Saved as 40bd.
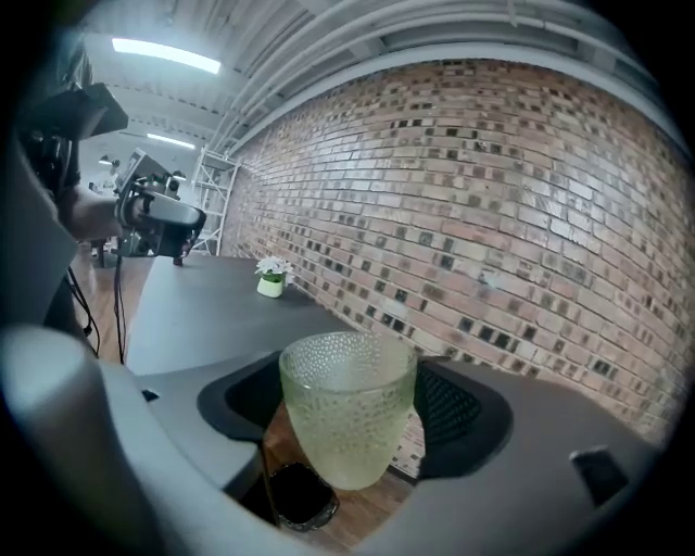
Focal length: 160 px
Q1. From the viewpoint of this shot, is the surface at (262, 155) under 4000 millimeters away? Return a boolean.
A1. true

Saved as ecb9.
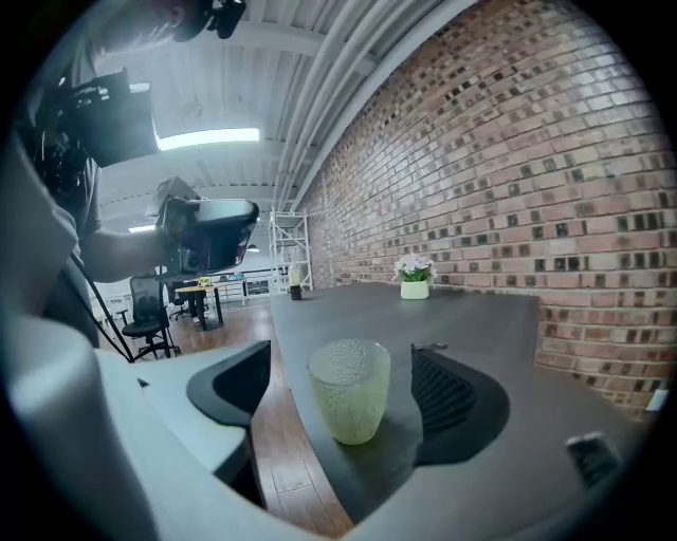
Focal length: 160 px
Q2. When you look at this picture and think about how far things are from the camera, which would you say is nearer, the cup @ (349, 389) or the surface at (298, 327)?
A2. the cup @ (349, 389)

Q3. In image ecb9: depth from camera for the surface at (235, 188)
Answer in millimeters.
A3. 3170 millimeters

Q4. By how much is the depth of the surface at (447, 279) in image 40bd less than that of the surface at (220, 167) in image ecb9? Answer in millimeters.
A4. 1830 millimeters

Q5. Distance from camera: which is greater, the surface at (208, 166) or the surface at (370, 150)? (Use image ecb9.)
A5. the surface at (208, 166)

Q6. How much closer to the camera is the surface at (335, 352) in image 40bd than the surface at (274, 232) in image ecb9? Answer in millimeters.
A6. 2409 millimeters

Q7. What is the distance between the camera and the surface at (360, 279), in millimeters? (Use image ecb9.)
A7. 1476 millimeters

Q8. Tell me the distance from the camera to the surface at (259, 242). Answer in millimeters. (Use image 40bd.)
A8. 1360 millimeters

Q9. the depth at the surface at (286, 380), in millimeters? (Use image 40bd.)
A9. 70 millimeters

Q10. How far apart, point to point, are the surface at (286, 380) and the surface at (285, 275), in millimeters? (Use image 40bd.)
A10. 786 millimeters

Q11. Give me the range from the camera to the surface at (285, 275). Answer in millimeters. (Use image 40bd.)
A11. 799 millimeters

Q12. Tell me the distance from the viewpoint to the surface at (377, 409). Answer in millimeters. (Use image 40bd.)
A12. 60 millimeters

